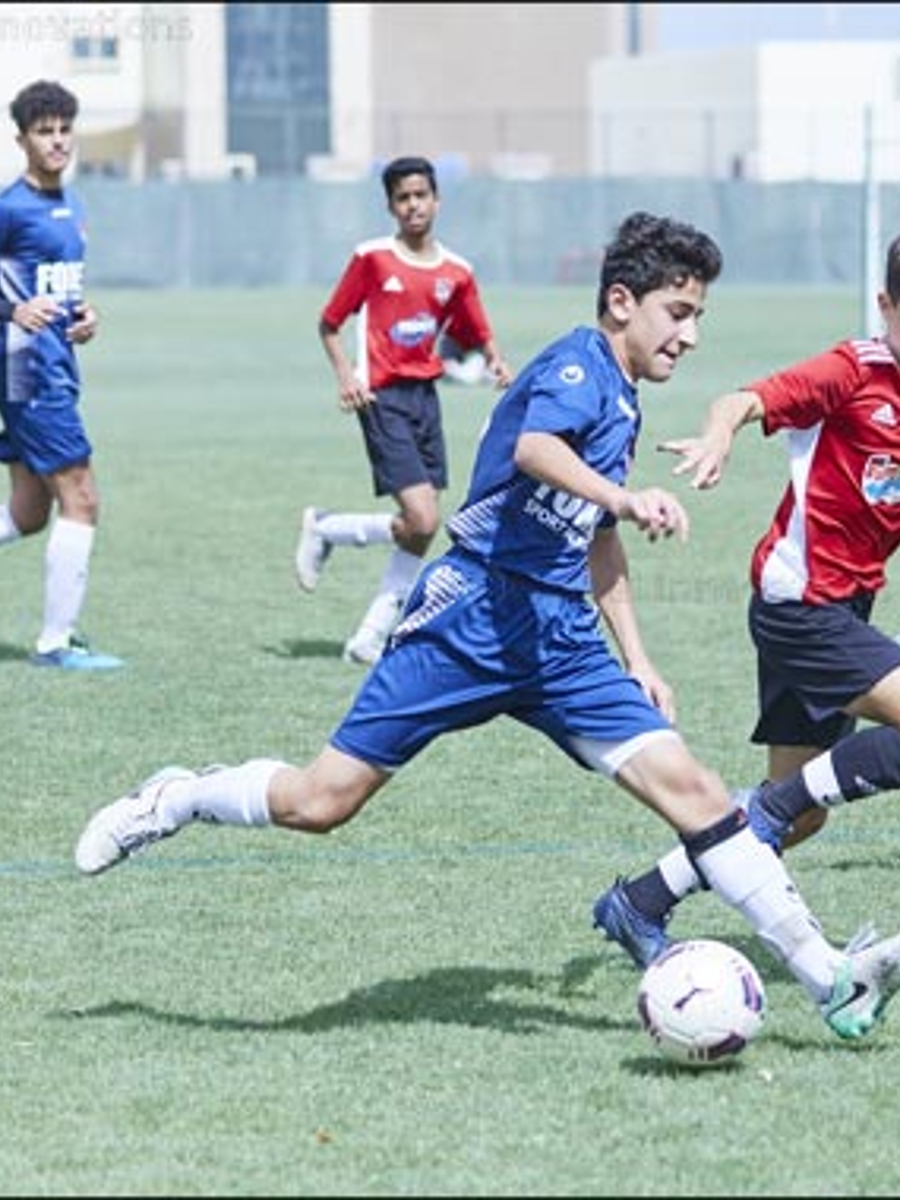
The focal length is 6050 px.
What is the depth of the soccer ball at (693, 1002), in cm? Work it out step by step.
Endpoints: (635, 1002), (766, 1002)
Physical size ≈ 27.2 cm
Size in the image = 766 − 635 = 131 px
Distance from the camera = focal length × physical size ÷ size in the image = 6050 × 27.2 ÷ 131 = 1256.2 cm
